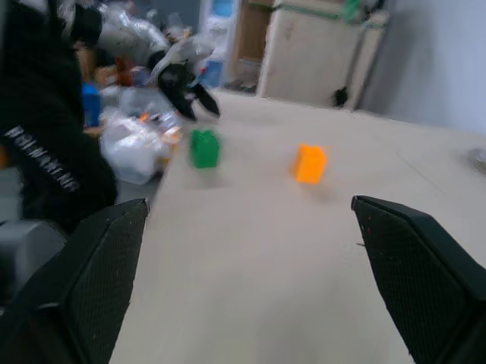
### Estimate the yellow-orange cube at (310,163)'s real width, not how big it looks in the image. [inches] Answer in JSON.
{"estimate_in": 1.6}

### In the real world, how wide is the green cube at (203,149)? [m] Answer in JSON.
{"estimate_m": 0.040}

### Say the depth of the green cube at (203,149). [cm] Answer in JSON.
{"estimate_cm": 36.3}

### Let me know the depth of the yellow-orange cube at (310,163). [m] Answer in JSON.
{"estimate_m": 0.373}

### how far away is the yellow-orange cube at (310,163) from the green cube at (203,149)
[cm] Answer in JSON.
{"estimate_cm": 13.3}

